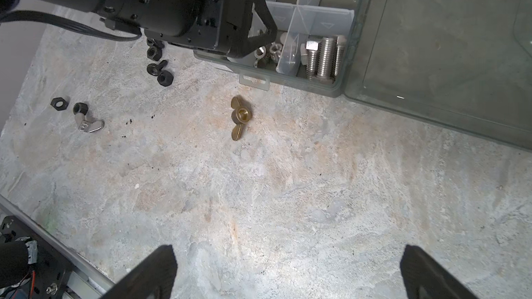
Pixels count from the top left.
With columns numbered from the left edge, is the column shift that would bring the lid @ 476,35 to the centre negative or positive? Negative.
If the wrist camera rolled 180 degrees about its lens axis, on which side of the brass wing nut @ 241,114 would the lid @ 476,35 appear, left or right? Left.
To bring the brass wing nut @ 241,114 within the gripper's grasp, should the gripper travel toward the camera image's left side? Yes.
